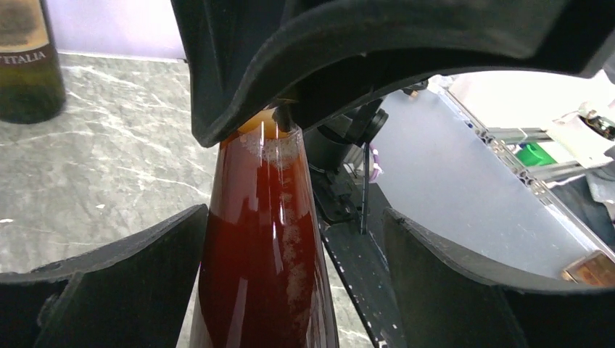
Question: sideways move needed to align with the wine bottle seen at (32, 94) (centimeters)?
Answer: 27.1 cm to the left

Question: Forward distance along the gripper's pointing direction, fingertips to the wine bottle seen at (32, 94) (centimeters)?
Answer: 17.6 cm

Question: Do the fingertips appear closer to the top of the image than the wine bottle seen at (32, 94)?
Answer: no

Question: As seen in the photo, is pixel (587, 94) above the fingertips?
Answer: yes

